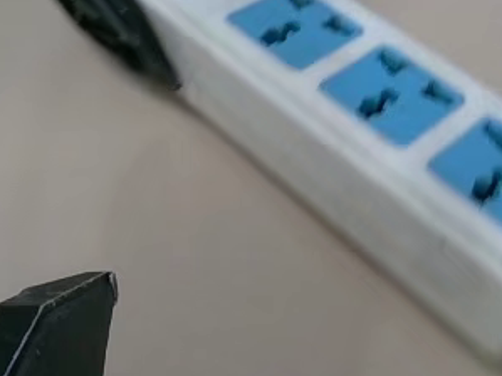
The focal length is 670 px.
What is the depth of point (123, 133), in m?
0.24
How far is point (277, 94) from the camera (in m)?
0.21
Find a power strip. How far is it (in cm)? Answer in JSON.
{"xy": [454, 190], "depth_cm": 19.4}
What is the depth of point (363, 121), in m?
0.21
